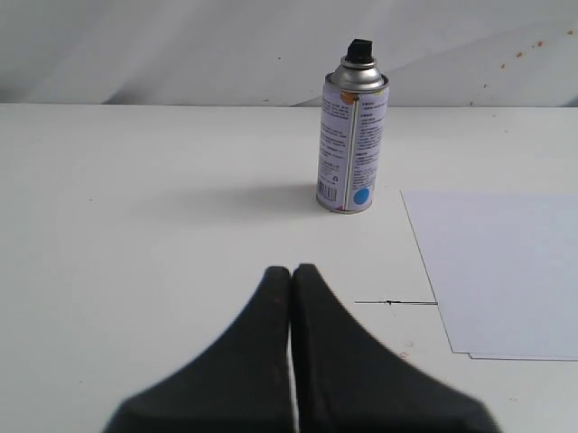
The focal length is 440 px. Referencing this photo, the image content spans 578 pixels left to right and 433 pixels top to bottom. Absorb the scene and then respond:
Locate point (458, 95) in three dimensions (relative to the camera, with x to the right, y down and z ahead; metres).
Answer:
(0.257, -0.153, 0.673)

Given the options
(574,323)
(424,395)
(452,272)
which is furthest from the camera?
(452,272)

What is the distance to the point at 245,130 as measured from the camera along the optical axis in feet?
2.003

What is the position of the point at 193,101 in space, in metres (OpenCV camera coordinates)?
(-0.143, -0.145, 0.679)

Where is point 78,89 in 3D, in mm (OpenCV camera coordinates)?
(-312, -159, 668)

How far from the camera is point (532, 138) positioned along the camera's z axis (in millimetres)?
596

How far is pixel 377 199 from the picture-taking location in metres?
0.474

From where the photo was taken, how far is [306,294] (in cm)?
10.3

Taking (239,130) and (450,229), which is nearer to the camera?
(450,229)

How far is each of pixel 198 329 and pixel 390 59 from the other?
0.479 meters

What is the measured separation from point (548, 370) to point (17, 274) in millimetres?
413

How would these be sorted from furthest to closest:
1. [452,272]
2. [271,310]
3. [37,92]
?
[37,92] → [452,272] → [271,310]

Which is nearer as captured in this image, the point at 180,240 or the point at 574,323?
the point at 574,323

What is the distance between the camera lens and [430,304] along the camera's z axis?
0.354 metres

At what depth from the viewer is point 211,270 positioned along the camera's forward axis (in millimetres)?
382

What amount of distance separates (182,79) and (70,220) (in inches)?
11.83

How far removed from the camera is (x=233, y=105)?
2.233 ft

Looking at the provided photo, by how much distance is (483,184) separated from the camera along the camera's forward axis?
0.500 meters

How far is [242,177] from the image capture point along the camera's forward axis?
0.510m

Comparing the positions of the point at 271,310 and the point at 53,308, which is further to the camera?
the point at 53,308

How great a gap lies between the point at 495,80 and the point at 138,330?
595 mm

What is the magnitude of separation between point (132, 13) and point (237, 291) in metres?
0.439

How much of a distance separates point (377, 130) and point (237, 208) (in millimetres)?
160
